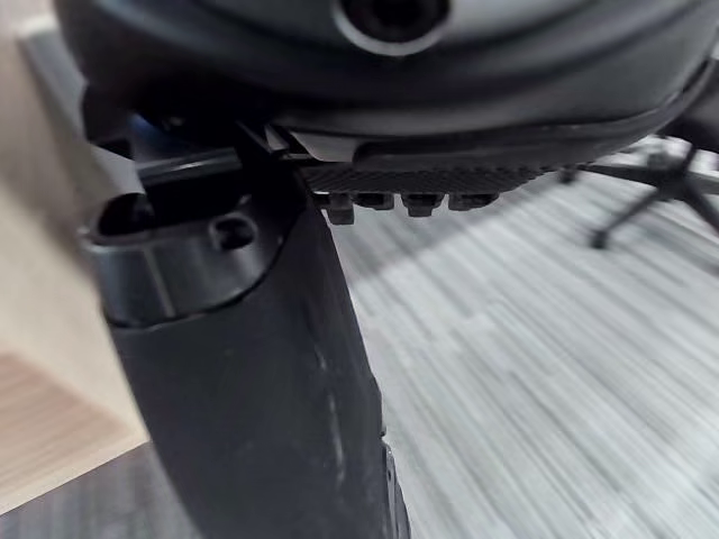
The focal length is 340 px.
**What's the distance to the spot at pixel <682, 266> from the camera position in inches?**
approximately 37.6 inches

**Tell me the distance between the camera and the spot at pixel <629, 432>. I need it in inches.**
approximately 27.3 inches

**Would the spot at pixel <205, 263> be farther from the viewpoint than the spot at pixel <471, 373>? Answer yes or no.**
no

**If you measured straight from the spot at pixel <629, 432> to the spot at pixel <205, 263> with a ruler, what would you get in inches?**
approximately 36.0 inches

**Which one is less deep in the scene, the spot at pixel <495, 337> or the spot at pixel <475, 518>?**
the spot at pixel <475, 518>

